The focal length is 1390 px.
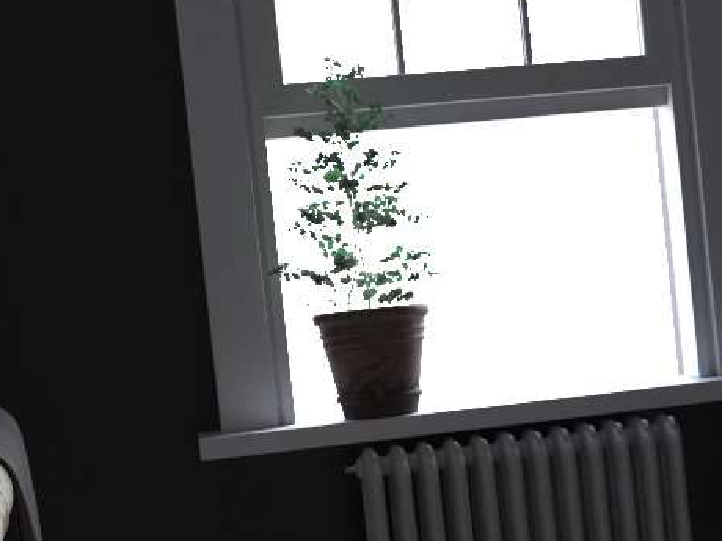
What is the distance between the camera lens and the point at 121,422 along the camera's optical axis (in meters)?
4.49

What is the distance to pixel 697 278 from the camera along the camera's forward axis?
4.65 meters

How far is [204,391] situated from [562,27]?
1.68m

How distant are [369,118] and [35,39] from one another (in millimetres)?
1097

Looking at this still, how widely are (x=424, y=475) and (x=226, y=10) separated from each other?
62.7 inches

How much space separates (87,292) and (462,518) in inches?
55.2

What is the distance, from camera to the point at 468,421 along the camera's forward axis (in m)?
4.34

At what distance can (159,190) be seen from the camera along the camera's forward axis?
455 cm

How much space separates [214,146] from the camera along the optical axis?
444 centimetres

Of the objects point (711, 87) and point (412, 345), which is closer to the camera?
point (412, 345)

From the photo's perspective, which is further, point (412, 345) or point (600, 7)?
point (600, 7)

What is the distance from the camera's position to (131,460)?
14.7 feet

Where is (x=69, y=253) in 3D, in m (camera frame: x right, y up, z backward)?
(-0.94, 0.05, -4.50)

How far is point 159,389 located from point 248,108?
37.4 inches

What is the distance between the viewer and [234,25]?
446 centimetres

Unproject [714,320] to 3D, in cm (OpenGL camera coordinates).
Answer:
(118, -17, -462)

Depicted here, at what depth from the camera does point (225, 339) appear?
4.41 meters

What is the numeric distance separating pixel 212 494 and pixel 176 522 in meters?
0.15

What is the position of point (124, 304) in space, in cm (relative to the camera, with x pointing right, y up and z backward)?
(-76, -11, -451)

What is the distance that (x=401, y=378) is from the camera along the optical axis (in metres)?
4.33
